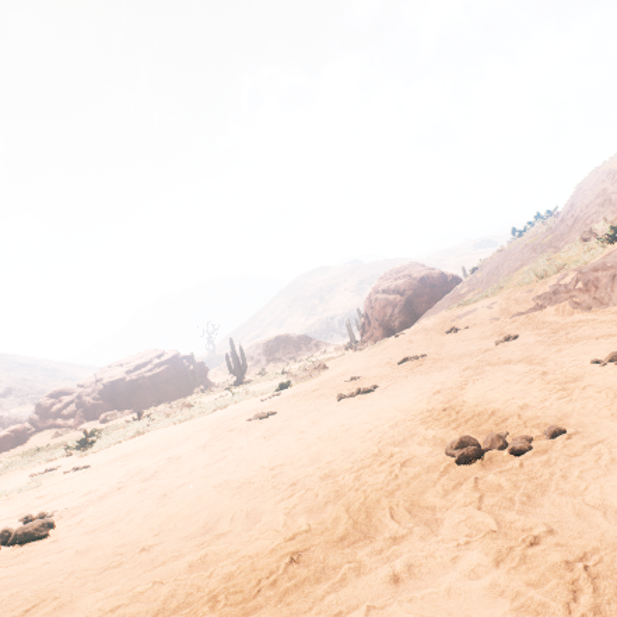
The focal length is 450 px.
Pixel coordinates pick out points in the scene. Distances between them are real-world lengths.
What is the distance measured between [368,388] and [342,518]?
517cm

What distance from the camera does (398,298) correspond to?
84.3 feet

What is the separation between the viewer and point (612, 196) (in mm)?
13312

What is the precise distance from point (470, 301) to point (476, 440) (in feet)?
35.6

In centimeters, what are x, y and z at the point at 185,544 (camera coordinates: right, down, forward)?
(-84, 161, 315)

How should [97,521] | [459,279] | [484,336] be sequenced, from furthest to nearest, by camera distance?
[459,279] → [484,336] → [97,521]

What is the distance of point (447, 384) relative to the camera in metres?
6.65

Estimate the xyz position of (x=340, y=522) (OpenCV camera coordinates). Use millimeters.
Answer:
(202, 1322, 2850)

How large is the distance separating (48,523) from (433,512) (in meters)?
3.97

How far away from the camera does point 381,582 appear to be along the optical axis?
6.47ft

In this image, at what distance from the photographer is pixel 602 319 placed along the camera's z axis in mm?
7958

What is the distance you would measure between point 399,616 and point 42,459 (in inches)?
613

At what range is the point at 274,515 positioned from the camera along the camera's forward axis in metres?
3.28

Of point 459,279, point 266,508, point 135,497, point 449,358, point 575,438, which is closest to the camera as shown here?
point 575,438

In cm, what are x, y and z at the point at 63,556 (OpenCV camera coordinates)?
(-188, 190, 356)

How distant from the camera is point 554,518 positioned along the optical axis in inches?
85.3

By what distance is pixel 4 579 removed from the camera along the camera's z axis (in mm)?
3062

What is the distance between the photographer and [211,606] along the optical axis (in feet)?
6.96

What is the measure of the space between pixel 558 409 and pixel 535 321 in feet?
23.0

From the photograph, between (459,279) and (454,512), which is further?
(459,279)

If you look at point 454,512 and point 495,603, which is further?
point 454,512

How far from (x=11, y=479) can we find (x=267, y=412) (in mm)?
7592

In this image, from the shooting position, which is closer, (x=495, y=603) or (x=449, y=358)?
(x=495, y=603)
